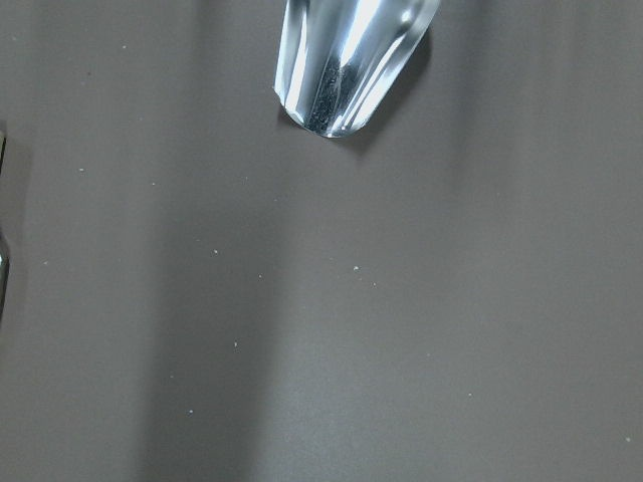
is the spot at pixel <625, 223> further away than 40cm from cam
no

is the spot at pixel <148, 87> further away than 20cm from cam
yes

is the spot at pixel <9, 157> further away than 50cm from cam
no

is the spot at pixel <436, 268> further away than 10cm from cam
yes

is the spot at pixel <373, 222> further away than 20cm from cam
yes

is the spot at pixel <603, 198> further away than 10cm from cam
yes

